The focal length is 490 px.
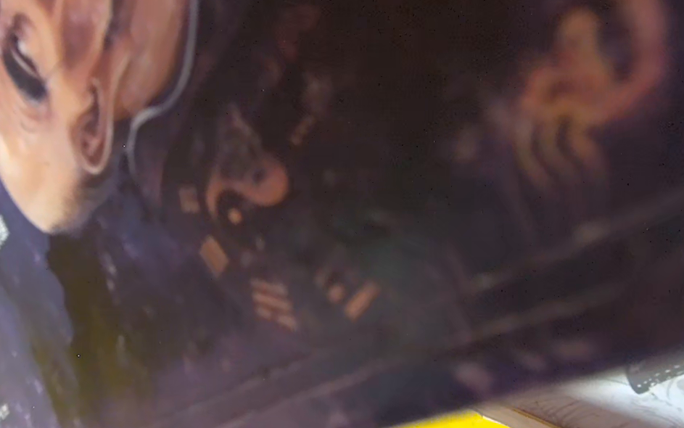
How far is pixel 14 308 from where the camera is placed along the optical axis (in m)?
0.10

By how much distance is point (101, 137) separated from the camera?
0.07 meters

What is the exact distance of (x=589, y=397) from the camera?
237mm

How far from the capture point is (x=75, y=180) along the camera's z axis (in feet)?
0.26

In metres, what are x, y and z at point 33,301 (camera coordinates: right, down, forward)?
(-0.068, 0.018, 0.098)

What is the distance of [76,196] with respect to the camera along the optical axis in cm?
8.0

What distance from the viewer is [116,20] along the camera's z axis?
6.4 cm

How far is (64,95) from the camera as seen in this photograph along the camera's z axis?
2.85 inches

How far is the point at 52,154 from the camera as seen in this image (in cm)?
7.9

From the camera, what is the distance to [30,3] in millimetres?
68
